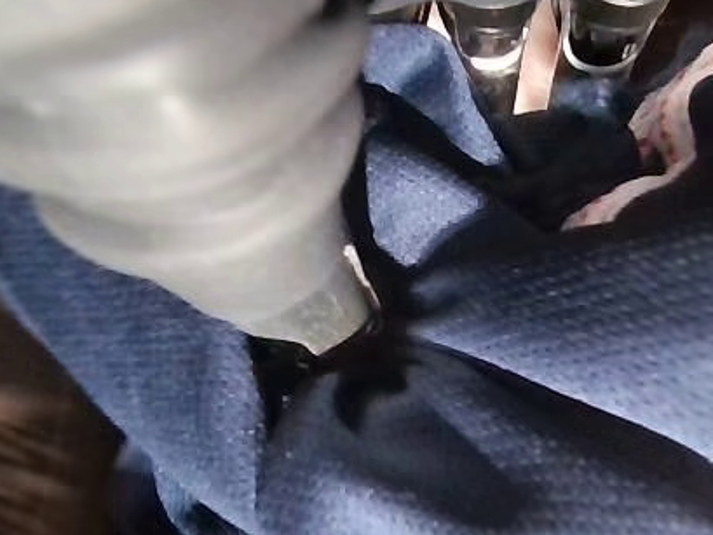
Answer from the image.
For this image, determine the depth of the spot at (701, 433). [metres] Answer in JSON. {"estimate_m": 0.063}
So how far away from us is the spot at (100, 262) in this picture, in metres? Answer in JSON. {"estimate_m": 0.076}
Estimate the camera's range to the spot at (666, 408). [metres] Answer in JSON. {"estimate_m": 0.063}
Could you tell me how far apart the spot at (225, 220) and the spot at (642, 386) really are, in metres? Answer in JSON. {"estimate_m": 0.053}
